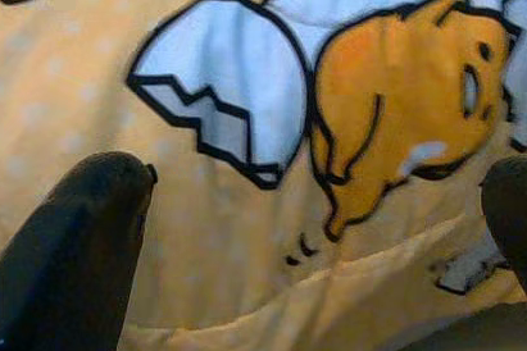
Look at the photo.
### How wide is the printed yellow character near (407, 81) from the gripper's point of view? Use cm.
14.6

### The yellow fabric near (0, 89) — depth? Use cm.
27.2

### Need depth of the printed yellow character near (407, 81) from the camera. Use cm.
31.7

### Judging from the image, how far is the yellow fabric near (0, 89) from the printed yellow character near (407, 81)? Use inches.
9.0

